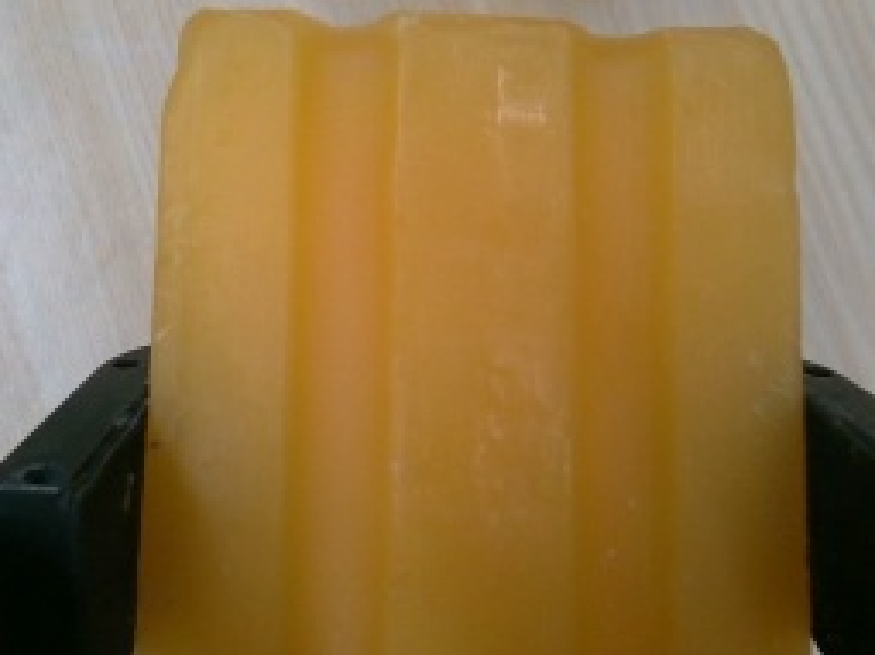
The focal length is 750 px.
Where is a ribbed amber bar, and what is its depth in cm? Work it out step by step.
Location: (475, 382)
Endpoints: (149, 375), (801, 375)
Apparent span = 801 - 149 = 652 px
True span ≈ 6.6 cm
Depth = focal length × true span / apparent span = 750 × 6.6 / 652 = 7.6 cm
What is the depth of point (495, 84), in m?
0.076
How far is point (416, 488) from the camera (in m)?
0.072
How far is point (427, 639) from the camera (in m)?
0.070
